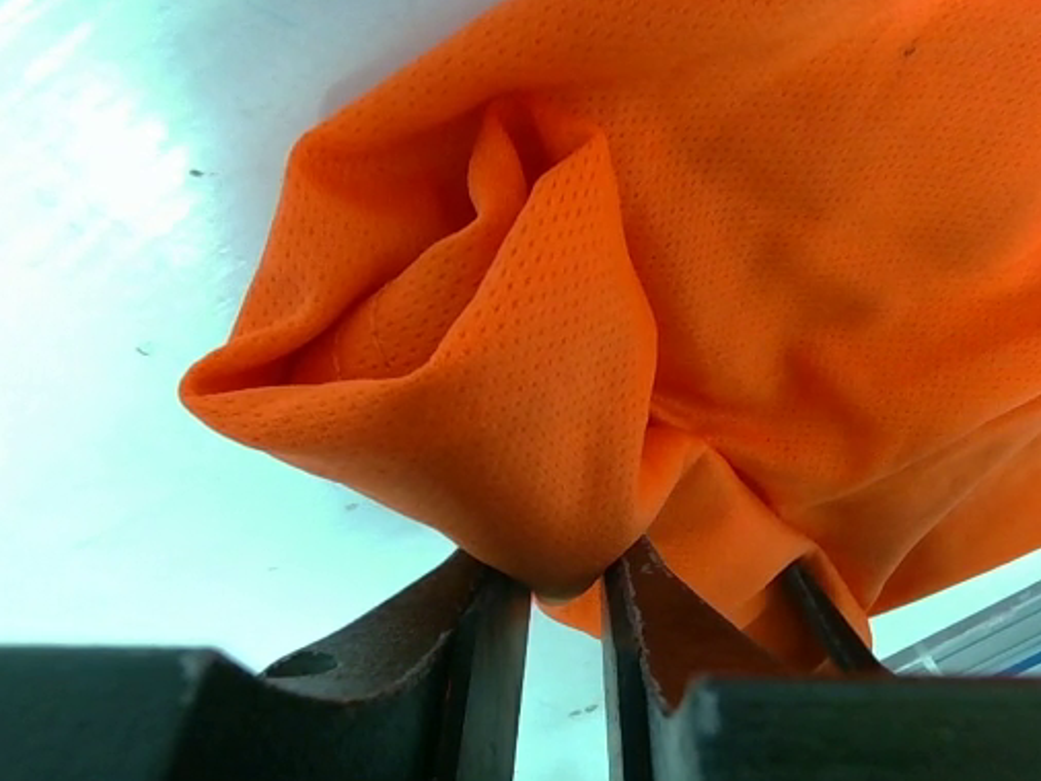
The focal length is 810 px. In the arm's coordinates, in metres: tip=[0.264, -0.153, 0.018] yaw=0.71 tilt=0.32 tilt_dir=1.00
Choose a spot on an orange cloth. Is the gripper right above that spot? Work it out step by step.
Orange cloth: at (832, 243)
Going straight down, the gripper lands at: (555, 487)
Error right in the picture ~ 0.045 m
Error up in the picture ~ 0.050 m
Picture right, in the arm's axes = (cos(yaw), sin(yaw)) = (cos(0.71), sin(0.71)) = (0.758, 0.652)
Picture up, in the arm's axes = (-sin(yaw), cos(yaw)) = (-0.652, 0.758)
Move = error right * picture right + error up * picture up = 0.045 * (0.758, 0.652) + 0.050 * (-0.652, 0.758) = (0.002, 0.067) m
Target = tip + move = (0.264, -0.153) + (0.002, 0.067) = (0.266, -0.086) m
Distance to move = sqrt(0.002**2 + 0.067**2) = 0.067 m
Lined up (within 0.02 m)? 0.067 >= 0.02, so no
